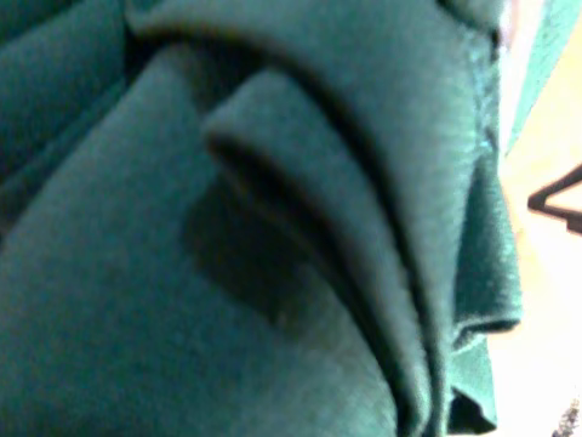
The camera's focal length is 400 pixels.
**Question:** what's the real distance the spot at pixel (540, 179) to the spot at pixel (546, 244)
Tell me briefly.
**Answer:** approx 130 mm

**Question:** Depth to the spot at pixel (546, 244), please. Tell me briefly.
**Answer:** Approximately 728 mm.

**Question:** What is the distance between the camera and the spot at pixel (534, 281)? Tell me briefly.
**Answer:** Around 689 mm.

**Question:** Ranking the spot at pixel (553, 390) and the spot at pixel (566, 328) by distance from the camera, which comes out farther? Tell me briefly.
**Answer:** Probably the spot at pixel (566, 328).

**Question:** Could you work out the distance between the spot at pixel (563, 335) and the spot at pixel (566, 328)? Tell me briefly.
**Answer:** It comes to 28 mm.

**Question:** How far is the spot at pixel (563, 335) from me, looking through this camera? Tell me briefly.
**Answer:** Its depth is about 682 mm.

